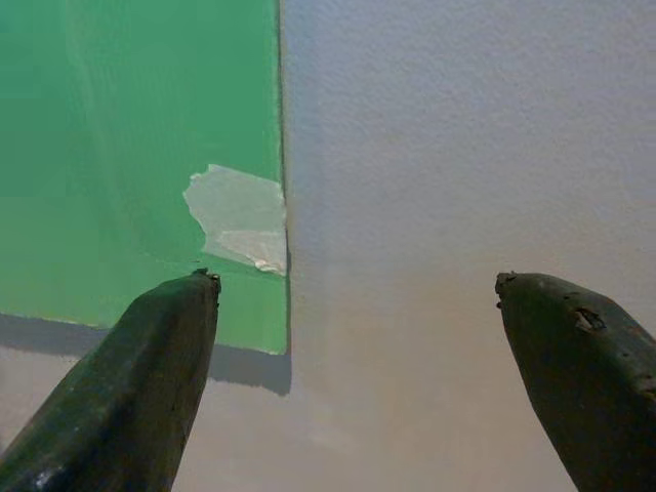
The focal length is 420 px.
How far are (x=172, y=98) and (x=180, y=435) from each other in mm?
141

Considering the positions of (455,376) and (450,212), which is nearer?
(450,212)

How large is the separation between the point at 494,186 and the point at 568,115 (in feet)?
0.13

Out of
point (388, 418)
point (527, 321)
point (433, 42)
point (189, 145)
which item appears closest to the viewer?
point (527, 321)

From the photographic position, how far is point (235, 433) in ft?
0.97

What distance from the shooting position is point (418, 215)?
0.20 m

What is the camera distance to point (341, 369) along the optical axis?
9.90 inches

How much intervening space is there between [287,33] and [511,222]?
0.13m

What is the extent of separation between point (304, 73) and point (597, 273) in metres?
0.17

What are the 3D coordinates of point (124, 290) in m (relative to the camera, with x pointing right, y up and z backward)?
(-0.112, -0.027, -0.228)

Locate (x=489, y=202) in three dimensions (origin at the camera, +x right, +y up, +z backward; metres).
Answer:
(0.074, 0.018, -0.190)

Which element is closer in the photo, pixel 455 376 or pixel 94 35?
pixel 94 35

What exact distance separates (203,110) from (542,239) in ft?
0.54

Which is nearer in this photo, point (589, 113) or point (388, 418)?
point (589, 113)

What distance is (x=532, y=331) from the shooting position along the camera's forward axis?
0.09 metres

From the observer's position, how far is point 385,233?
0.20m

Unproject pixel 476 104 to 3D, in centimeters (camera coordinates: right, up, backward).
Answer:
(6.1, 5.6, -17.0)

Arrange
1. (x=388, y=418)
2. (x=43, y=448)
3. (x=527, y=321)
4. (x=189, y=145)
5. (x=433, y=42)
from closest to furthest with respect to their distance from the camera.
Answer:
(x=43, y=448), (x=527, y=321), (x=433, y=42), (x=189, y=145), (x=388, y=418)

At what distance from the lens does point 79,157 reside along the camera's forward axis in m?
0.19

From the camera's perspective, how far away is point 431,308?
22.2 cm

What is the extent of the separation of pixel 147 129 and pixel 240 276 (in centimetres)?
8.3

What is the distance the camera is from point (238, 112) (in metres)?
0.17

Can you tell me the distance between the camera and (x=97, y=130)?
0.602 feet
